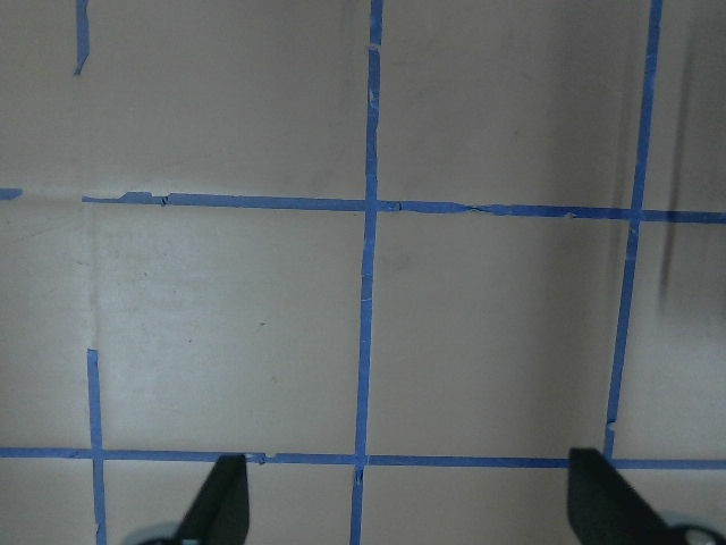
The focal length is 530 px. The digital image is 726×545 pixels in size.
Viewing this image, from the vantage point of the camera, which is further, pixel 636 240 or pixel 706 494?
pixel 706 494

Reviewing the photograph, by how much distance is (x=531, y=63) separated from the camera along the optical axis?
449 mm

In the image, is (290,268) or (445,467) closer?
(290,268)

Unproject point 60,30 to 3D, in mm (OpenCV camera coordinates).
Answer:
(-253, -201, 435)

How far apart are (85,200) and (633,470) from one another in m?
0.568

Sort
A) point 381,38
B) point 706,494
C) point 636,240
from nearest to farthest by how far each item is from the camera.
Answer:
1. point 381,38
2. point 636,240
3. point 706,494

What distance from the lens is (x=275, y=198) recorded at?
46.1cm

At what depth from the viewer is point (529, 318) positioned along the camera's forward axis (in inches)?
19.09

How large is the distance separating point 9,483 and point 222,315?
0.265m

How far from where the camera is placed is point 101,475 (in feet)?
1.632

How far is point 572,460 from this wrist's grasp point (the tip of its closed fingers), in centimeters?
4.8

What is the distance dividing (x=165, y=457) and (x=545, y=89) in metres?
0.478

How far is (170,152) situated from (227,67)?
0.285ft

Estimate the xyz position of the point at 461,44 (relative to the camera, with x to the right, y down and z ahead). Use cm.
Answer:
(8.1, -19.2, 44.5)

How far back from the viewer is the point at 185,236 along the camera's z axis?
18.28 inches

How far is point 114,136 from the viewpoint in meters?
0.450

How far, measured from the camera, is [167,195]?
45.9 cm

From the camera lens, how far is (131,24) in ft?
1.430

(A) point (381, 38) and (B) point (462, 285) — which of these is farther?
(B) point (462, 285)

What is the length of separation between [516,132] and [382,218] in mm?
138

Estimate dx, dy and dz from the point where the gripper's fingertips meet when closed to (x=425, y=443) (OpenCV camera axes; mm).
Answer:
(46, 105, 341)

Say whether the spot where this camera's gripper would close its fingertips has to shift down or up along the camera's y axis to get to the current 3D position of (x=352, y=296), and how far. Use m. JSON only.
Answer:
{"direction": "up", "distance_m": 0.036}

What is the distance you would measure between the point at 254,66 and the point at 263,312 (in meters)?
0.212

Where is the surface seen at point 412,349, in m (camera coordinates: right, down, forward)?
(0.043, 0.071, 0.486)

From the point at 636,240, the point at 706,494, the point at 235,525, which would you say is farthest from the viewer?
the point at 706,494

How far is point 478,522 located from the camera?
0.516 m

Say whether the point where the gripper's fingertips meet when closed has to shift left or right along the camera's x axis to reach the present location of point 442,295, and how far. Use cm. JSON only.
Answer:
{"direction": "right", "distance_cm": 5.9}
